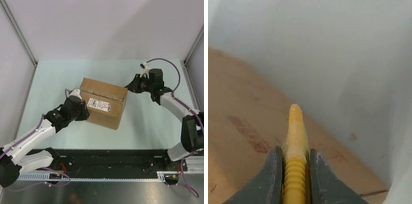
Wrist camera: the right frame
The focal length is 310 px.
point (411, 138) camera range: 28.4 centimetres
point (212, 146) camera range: 15.8 centimetres
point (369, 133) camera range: 30.5 centimetres
